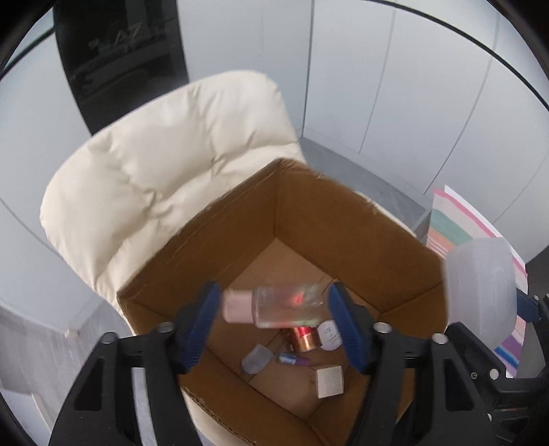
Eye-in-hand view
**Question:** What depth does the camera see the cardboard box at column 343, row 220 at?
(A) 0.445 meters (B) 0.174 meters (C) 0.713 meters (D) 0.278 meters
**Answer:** D

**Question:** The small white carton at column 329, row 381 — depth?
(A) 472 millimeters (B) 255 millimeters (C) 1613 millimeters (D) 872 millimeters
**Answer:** B

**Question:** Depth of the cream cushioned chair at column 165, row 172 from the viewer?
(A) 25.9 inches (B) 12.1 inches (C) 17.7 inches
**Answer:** B

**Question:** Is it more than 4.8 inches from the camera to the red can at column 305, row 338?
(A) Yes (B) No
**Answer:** A

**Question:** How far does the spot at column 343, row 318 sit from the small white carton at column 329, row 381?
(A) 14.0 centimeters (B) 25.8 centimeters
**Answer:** B

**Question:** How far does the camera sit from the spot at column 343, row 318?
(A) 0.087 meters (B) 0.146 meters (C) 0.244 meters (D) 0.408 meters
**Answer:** A

